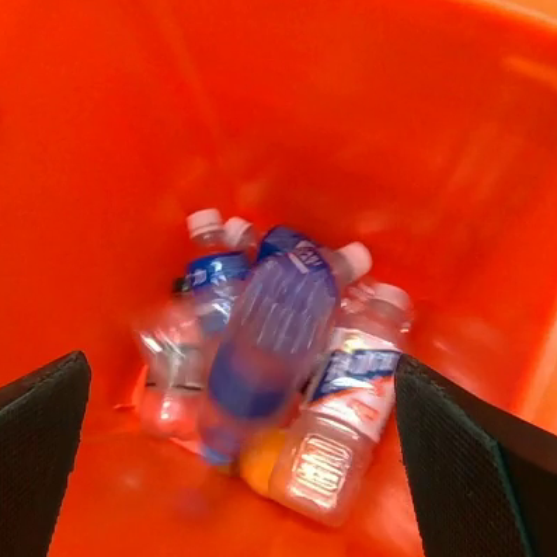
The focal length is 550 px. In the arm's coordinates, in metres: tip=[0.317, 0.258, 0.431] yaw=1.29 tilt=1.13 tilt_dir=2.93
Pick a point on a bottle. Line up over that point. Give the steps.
Bottle: pixel (336, 431)
Where the gripper would land: (306, 414)
Offset right in the picture ≈ 0.021 m
Offset up in the picture ≈ -0.013 m
Picture right, in the arm's axes = (cos(yaw), sin(yaw)) = (cos(1.29), sin(1.29)) = (0.277, 0.961)
Picture up, in the arm's axes = (-sin(yaw), cos(yaw)) = (-0.961, 0.277)
Move = offset right · picture right + offset up · picture up = 0.021 · (0.277, 0.961) + (-0.013) · (-0.961, 0.277) = (0.018, 0.017) m
Target = tip + move = (0.317, 0.258) + (0.018, 0.017) = (0.335, 0.275) m
Distance to move = √(0.018² + 0.017²) = 0.025 m
Lined up before moving (within 0.02 m)? 0.025 ≥ 0.02, so no
